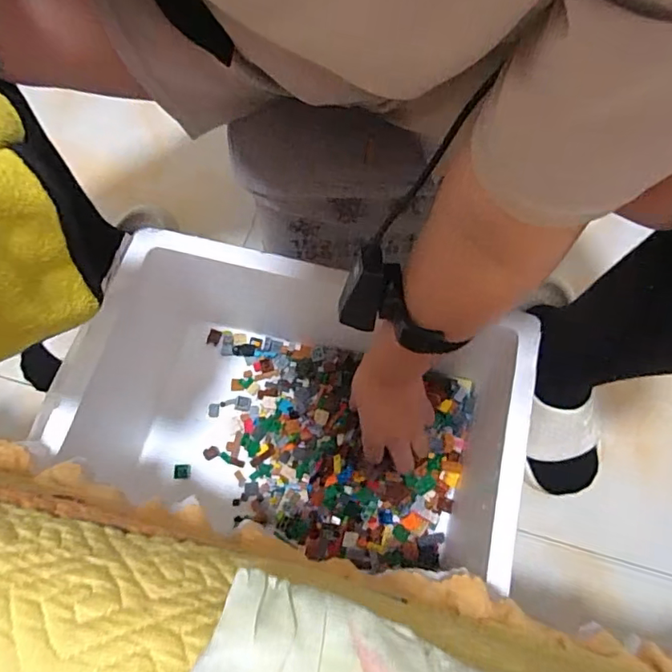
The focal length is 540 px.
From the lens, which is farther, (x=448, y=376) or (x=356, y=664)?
(x=448, y=376)

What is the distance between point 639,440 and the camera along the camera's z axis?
2.190 feet

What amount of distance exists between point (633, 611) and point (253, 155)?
632 millimetres

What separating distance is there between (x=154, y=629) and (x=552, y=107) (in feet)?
0.840

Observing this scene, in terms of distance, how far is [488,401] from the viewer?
1.821 feet

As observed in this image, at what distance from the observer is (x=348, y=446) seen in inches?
24.55

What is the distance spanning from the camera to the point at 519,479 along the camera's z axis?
455 mm

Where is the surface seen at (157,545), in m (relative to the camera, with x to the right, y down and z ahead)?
(-0.081, 0.095, 0.243)

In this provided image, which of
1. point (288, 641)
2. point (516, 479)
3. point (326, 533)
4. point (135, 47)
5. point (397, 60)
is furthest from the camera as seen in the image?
point (326, 533)

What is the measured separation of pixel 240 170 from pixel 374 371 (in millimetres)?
230

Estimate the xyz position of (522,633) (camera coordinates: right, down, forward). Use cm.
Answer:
(11.0, 17.5, 31.5)

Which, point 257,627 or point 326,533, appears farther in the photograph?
point 326,533

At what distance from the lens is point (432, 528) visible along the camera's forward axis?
1.974 ft

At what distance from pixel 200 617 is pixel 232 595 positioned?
1.9 centimetres

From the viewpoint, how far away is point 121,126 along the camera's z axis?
79.5 cm

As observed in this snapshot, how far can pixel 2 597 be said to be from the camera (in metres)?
0.191

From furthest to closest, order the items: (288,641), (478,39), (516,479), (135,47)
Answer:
(516,479) → (135,47) → (478,39) → (288,641)

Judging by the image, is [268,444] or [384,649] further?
[268,444]

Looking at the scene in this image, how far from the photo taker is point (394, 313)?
0.414 meters

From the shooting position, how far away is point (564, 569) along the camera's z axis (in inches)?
24.25

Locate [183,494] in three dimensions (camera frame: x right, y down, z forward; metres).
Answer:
(-0.179, 0.186, 0.628)

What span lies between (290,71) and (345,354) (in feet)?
1.176

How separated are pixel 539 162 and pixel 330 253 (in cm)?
36.7
